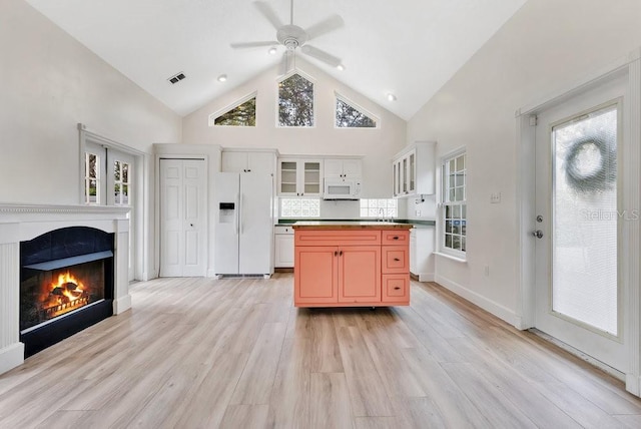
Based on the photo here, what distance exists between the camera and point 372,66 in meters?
4.50

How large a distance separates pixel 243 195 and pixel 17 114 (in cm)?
264

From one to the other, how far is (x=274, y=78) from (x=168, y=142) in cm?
237

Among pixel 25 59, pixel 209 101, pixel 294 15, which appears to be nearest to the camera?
pixel 25 59

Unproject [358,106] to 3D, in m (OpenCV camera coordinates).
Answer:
(0.77, -2.20, 5.70)

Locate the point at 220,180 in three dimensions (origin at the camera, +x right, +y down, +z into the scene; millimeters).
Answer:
(-1636, -551, 4582)

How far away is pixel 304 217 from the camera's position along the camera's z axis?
18.7 feet

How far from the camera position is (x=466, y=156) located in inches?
134

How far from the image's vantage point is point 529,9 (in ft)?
7.85

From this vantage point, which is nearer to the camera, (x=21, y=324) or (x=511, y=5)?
(x=21, y=324)

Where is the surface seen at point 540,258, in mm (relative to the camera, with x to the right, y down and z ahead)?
(1936, 384, 2457)

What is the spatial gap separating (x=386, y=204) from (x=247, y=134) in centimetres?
314

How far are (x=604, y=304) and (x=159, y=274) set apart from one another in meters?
5.36

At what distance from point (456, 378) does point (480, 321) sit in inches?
47.1

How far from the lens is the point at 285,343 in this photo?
2.25m

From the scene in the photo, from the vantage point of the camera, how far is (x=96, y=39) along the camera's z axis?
3.12m

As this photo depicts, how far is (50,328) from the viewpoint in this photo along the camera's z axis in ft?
7.19

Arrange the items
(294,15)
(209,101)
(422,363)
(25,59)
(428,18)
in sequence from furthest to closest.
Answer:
(209,101)
(294,15)
(428,18)
(25,59)
(422,363)

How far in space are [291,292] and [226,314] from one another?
3.50 ft

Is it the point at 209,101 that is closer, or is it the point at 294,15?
the point at 294,15

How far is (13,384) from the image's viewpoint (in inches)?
65.8

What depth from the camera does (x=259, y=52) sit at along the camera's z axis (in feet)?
15.4

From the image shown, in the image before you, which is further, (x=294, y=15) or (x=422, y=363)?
(x=294, y=15)
